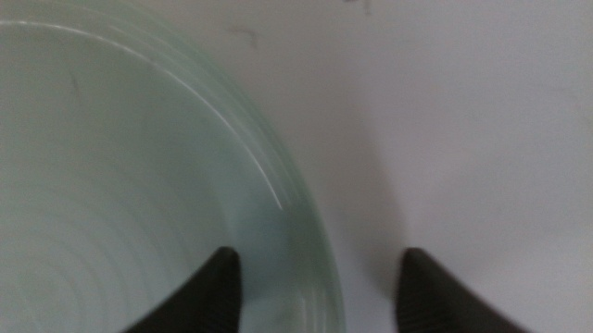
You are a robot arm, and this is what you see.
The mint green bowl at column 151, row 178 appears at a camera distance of 13.0 cm.
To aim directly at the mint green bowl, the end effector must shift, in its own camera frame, up.
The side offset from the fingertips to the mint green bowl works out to 5.2 cm left.
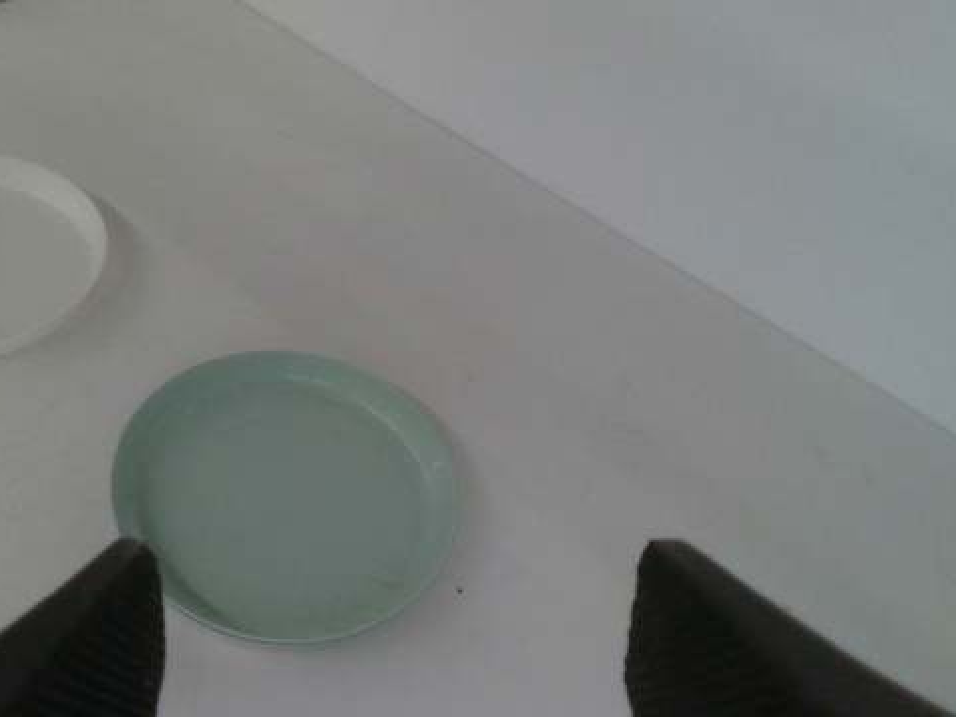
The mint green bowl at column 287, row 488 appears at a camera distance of 50.2 cm.
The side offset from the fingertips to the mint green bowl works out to 4.7 cm left.
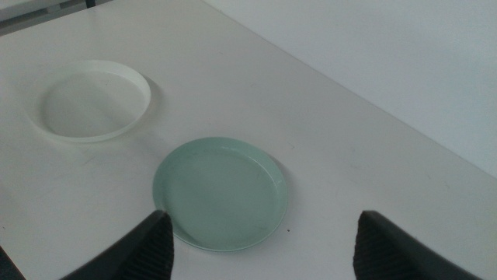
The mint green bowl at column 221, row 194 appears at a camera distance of 49.9 cm.
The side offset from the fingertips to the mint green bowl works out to 4.7 cm left.
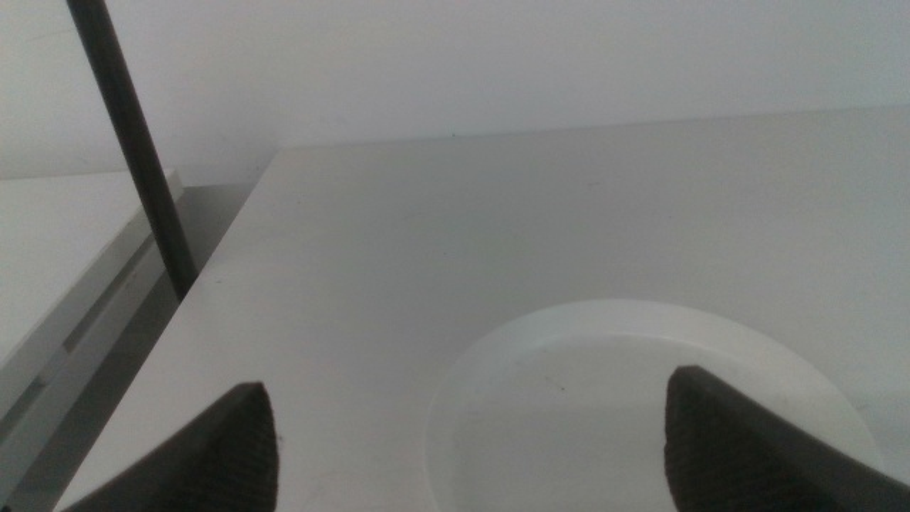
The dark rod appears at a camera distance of 41.2 cm.
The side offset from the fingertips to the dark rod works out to 19.1 cm left.
